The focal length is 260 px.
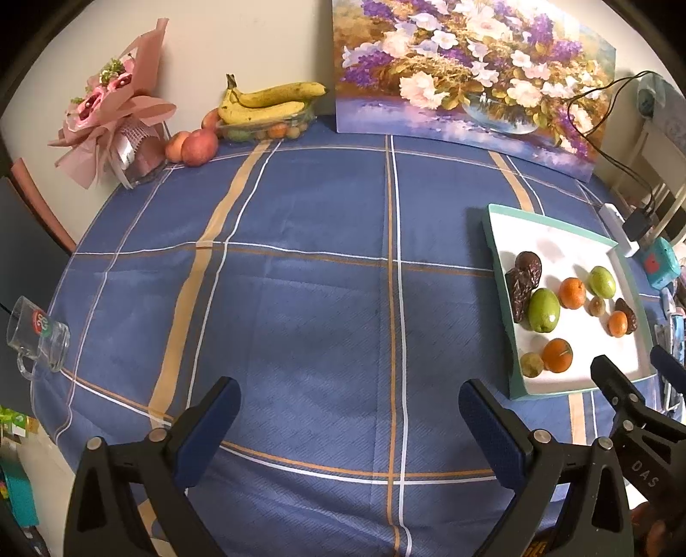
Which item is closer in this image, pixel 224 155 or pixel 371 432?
pixel 371 432

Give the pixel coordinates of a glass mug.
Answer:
(36, 339)

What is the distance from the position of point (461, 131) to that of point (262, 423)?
53.3 cm

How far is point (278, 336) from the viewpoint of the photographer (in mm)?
236

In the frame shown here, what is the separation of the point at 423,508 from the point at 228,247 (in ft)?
1.101

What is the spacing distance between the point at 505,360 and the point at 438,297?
94mm

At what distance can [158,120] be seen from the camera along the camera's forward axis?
0.265 m

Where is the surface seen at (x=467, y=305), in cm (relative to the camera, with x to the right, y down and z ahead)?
(12.2, 0.4, 24.6)

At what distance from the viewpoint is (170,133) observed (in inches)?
16.74

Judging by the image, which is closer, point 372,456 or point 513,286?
point 372,456

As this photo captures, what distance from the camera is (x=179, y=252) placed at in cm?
28.9

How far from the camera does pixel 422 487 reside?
168mm

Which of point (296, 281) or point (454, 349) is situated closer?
point (454, 349)

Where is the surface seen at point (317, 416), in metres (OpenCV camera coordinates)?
(-0.024, 0.095, 0.202)

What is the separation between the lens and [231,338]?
0.773ft

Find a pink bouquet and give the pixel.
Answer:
[111,116]

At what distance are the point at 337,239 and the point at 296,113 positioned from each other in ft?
0.918

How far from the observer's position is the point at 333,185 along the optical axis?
330mm

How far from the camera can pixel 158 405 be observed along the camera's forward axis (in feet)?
0.657
